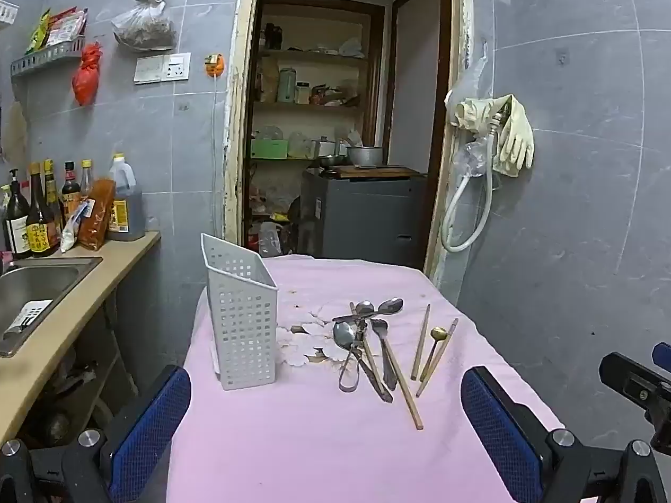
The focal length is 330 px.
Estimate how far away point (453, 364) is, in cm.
45.5
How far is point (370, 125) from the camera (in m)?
2.028
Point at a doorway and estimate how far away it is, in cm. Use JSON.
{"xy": [342, 118], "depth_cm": 214.1}
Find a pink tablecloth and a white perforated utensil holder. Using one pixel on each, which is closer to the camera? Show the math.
Pink tablecloth: pixel (331, 462), depth ≈ 29.6 cm
White perforated utensil holder: pixel (242, 319), depth ≈ 34.6 cm
Depths: 29.6 < 34.6
Answer: pink tablecloth
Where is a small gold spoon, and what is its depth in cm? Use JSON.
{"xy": [438, 333], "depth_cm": 52.7}
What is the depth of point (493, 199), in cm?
97.2
